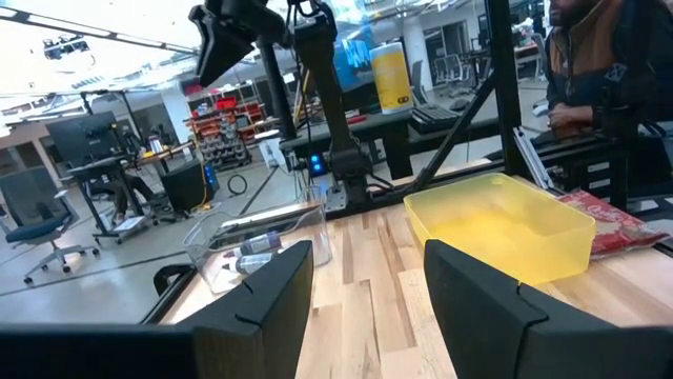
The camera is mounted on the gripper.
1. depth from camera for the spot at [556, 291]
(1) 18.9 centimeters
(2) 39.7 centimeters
(2)
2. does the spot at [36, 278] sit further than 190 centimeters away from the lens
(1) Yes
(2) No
(1)
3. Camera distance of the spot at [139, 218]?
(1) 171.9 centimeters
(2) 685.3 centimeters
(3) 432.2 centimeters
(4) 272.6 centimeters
(3)
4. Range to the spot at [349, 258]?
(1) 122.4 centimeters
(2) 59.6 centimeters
(2)
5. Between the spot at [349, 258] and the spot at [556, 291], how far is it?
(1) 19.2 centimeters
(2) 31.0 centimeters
(2)
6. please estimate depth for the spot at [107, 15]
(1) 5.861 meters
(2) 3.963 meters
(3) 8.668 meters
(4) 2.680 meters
(2)
